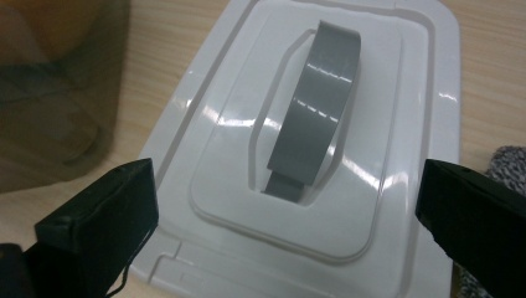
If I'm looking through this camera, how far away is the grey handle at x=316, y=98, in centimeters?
13 centimeters.

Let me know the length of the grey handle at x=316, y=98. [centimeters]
10 centimeters.

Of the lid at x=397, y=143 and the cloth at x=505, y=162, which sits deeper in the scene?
The lid.

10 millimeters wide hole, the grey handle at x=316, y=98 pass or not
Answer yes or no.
No.

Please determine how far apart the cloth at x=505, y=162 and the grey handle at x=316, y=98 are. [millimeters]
96 millimeters.

